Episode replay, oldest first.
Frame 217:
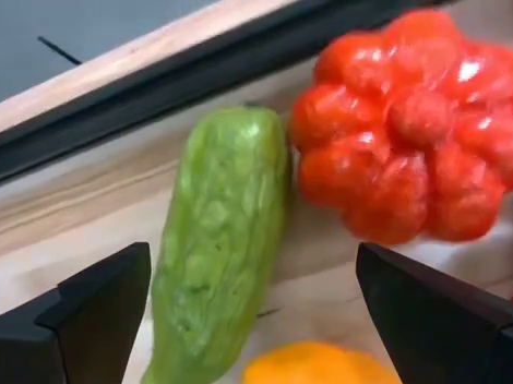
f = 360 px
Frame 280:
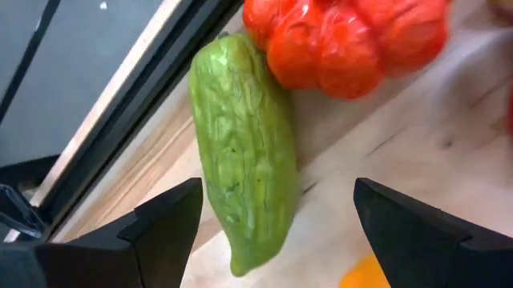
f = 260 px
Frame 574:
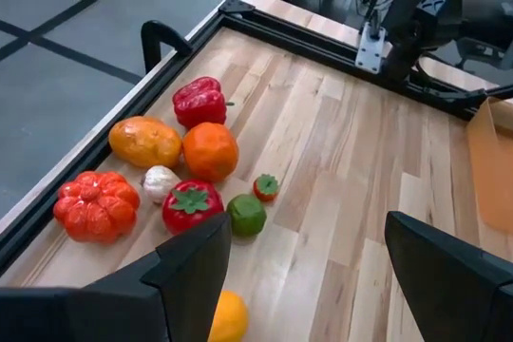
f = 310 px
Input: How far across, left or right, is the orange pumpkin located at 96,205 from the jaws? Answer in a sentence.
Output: Centering the tool tip on the orange pumpkin located at 96,205 calls for a sideways translation of 8 inches left.
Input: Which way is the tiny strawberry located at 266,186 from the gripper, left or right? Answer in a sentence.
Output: The tiny strawberry located at 266,186 is positioned to the gripper's left.
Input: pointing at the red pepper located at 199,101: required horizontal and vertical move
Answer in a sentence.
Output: You point straight at the red pepper located at 199,101 after moving 5 inches left and 0 inches up.
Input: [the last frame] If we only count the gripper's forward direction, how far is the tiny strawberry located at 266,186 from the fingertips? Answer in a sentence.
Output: Counting only the direction the gripper points, the tiny strawberry located at 266,186 is ahead of the jaw tips by 11 inches.
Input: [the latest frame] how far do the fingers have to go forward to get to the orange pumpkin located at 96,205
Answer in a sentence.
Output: Counting only the direction the gripper points, the orange pumpkin located at 96,205 is ahead of the jaw tips by 7 inches.
